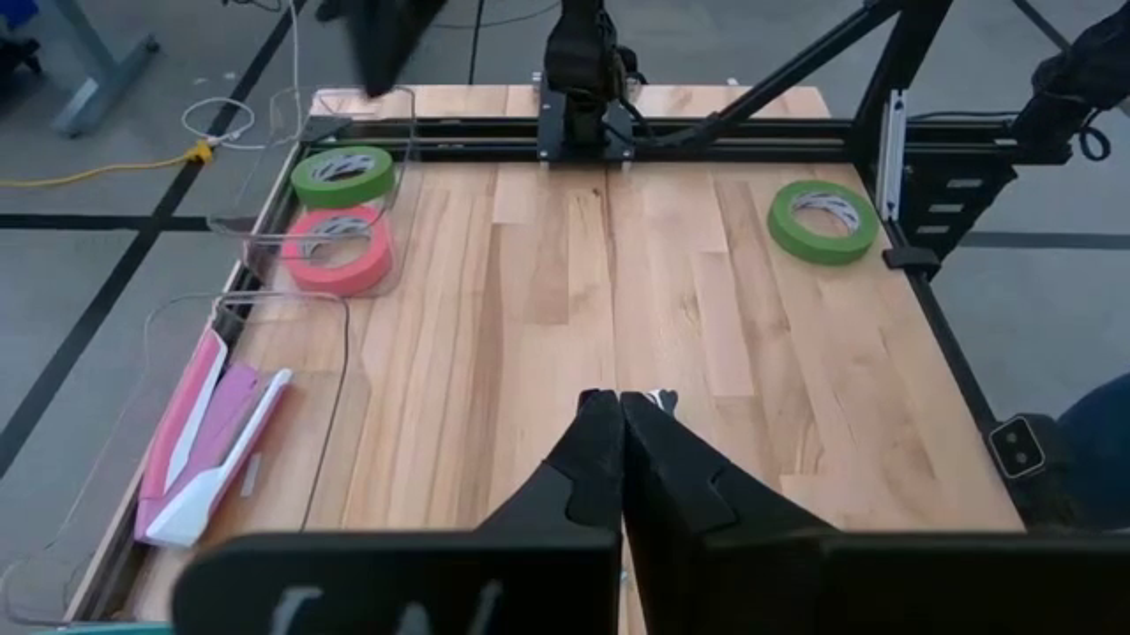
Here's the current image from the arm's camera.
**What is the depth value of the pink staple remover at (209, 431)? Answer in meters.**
0.473 meters.

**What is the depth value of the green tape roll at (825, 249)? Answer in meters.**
0.641 meters.

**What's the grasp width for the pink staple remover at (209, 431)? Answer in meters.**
0.067 meters.

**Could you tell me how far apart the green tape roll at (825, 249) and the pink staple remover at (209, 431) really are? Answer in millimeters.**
636 millimeters.

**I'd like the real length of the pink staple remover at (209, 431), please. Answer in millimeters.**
160 millimeters.

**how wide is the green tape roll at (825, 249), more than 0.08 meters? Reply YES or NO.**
YES.

